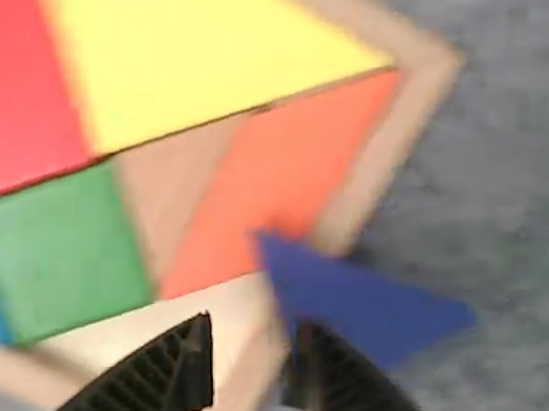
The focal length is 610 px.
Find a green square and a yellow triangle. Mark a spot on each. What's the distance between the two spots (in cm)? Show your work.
Green square: pixel (55, 241), depth ≈ 14.6 cm
Yellow triangle: pixel (174, 40), depth ≈ 13.8 cm
Offset in the image plane ≈ 5.4 cm
Depth offset = 14.6 - 13.8 = 0.8 cm
Distance = √(offset in the image plane² + depth offset²) = √(5.4² + 0.8²) = 5.5 cm
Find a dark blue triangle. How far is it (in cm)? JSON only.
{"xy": [391, 319], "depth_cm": 15.1}
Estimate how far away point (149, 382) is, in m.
0.11
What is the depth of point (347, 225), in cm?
14.6
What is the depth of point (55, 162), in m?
0.14
